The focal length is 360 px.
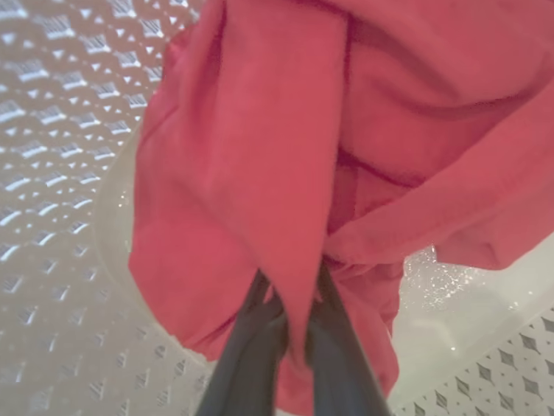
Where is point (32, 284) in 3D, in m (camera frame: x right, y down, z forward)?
(-0.089, 0.028, 0.137)

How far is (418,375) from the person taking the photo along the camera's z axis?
18.2cm

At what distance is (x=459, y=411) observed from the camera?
165 mm

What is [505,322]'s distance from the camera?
17.2 centimetres

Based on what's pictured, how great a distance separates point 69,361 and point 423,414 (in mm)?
164

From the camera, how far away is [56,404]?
137 millimetres

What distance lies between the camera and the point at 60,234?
14.1 cm

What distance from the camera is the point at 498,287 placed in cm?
17.1

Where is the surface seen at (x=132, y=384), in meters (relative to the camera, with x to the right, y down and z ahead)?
(-0.066, 0.080, 0.167)

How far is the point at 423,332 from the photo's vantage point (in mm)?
178

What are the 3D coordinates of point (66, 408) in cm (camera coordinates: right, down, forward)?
(-8.0, 7.6, 13.9)

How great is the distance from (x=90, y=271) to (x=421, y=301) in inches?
6.10

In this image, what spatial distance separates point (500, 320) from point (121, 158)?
0.619 ft

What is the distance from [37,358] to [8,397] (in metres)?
0.02

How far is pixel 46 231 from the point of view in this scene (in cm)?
13.4

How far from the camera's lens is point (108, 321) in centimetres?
16.8

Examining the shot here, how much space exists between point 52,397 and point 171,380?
0.185 ft

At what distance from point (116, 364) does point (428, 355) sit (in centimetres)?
15.0
